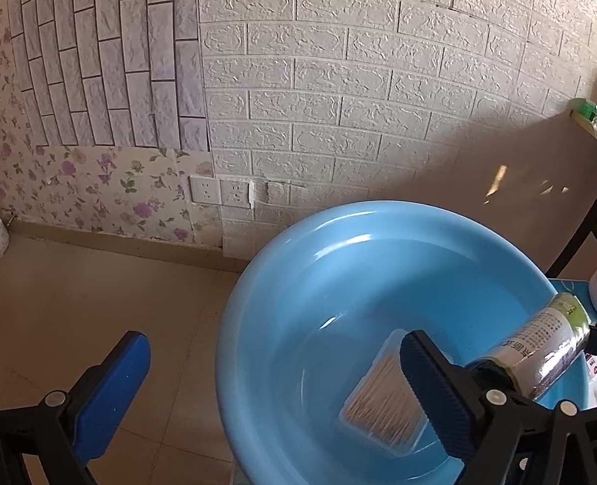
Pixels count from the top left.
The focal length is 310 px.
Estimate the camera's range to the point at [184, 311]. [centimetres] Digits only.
90.4
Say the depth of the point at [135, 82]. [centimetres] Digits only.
57.4
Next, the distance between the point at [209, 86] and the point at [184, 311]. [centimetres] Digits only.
66.9
